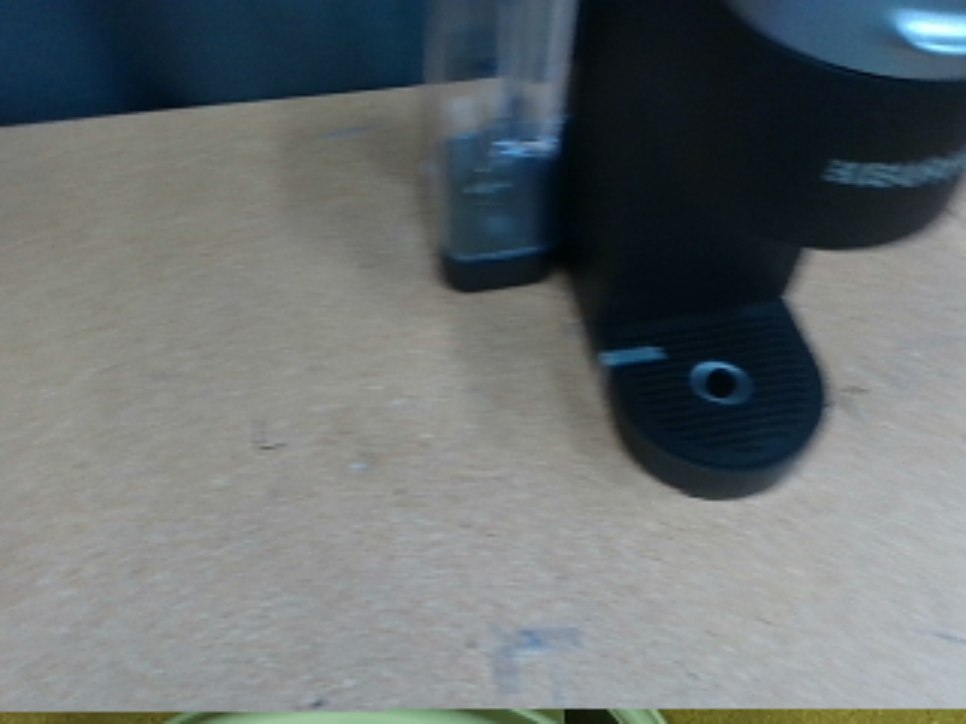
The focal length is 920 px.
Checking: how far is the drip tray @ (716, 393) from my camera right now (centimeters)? It's 51.6 cm away.
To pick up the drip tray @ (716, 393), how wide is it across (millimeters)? About 115 mm, judging by the image.
